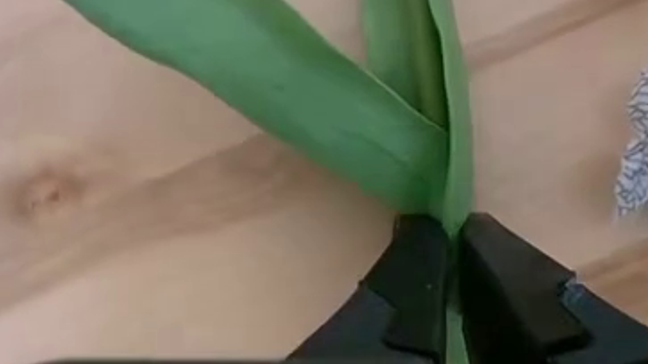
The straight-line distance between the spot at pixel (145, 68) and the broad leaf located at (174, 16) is 13 millimeters.
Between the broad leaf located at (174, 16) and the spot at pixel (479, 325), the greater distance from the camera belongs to the broad leaf located at (174, 16).
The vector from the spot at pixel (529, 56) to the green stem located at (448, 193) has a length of 31 millimeters.
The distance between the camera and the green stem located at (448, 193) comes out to 100 millimeters.
